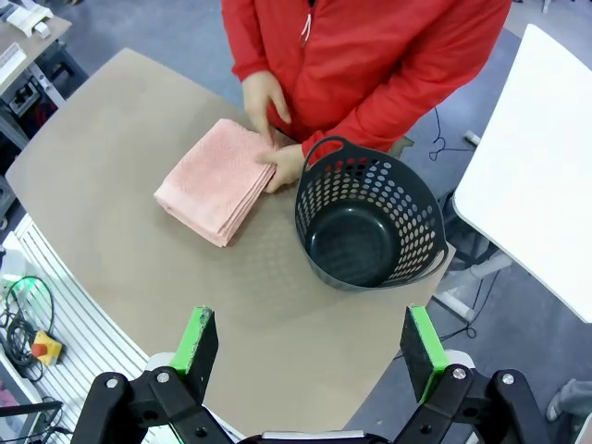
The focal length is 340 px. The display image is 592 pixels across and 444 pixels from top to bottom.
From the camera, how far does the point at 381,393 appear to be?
56.44 inches

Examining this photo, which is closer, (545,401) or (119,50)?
(545,401)

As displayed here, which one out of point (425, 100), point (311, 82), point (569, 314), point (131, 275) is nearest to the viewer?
point (425, 100)

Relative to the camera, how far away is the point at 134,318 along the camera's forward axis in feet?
2.149

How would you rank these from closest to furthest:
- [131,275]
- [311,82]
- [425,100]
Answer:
[425,100] < [311,82] < [131,275]

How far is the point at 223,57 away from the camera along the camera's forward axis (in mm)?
2046

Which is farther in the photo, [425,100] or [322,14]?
[425,100]

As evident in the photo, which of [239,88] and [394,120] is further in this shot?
[239,88]

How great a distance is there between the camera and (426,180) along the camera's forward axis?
177.3 cm

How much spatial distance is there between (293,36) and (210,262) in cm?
48.3

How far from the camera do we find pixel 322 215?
28.01 inches

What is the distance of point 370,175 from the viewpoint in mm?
622

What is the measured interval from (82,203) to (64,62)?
5.996 ft

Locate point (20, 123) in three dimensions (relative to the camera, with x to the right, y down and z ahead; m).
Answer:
(-1.932, -0.735, 1.669)

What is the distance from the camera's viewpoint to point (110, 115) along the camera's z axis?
83.0 centimetres

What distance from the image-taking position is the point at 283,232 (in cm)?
72.2

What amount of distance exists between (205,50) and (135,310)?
6.689 feet

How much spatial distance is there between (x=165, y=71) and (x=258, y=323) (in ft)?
2.536

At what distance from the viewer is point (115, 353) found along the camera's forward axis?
75.7cm

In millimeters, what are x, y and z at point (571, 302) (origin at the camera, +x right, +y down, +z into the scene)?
(748, 203, 676)

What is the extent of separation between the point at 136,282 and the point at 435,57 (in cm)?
74.1

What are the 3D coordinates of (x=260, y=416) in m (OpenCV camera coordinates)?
(-0.074, 0.378, 0.597)

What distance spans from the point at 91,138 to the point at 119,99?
0.147 meters
